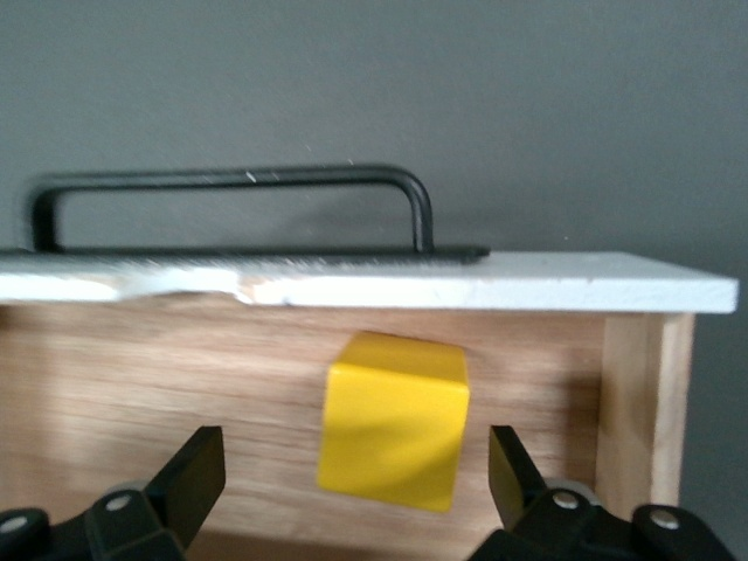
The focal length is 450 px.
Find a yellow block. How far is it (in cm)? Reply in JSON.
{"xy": [395, 423], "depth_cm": 15.7}
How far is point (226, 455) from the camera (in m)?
0.218
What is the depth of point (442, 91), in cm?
28.9
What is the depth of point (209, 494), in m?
0.139
